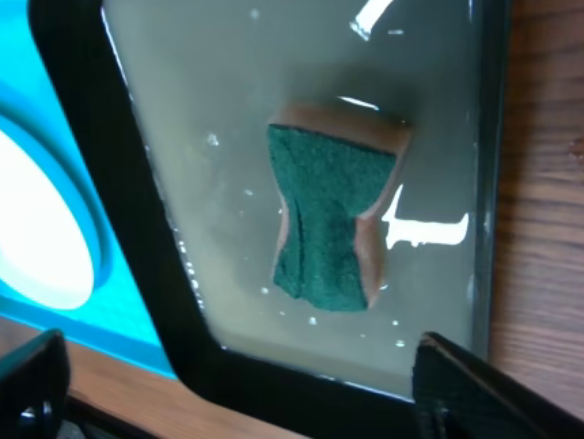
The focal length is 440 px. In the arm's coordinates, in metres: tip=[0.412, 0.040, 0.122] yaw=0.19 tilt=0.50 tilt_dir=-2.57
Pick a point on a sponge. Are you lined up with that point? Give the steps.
Sponge: pixel (338, 147)
Where the gripper would land: (358, 151)
Error right in the image ≈ -0.007 m
Error up in the image ≈ 0.000 m
Image right, in the arm's axes = (cos(yaw), sin(yaw)) = (cos(0.19), sin(0.19)) = (0.982, 0.189)
Image up, in the arm's axes = (-sin(yaw), cos(yaw)) = (-0.189, 0.982)
Move = error right × image right + error up × image up = -0.007 × (0.982, 0.189) + 0.000 × (-0.189, 0.982) = (-0.007, -0.001) m
Target = tip + move = (0.412, 0.040) + (-0.007, -0.001) = (0.405, 0.039) m
Distance to move = √((-0.007)² + (-0.001)²) = 0.007 m
Lined up (within 0.02 m)? 0.007 < 0.02, so yes
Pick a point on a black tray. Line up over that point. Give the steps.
Black tray: pixel (314, 405)
Where the gripper would land: (358, 151)
Error right in the image ≈ 0.000 m
Error up in the image ≈ -0.190 m
Image right, in the arm's axes = (cos(yaw), sin(yaw)) = (cos(0.19), sin(0.19)) = (0.982, 0.189)
Image up, in the arm's axes = (-sin(yaw), cos(yaw)) = (-0.189, 0.982)
Move = error right × image right + error up × image up = 0.000 × (0.982, 0.189) + (-0.190) × (-0.189, 0.982) = (0.036, -0.187) m
Target = tip + move = (0.412, 0.040) + (0.036, -0.187) = (0.448, -0.147) m
Distance to move = √(0.036² + (-0.187)²) = 0.190 m
Lined up before moving (within 0.02 m)? 0.190 ≥ 0.02, so no
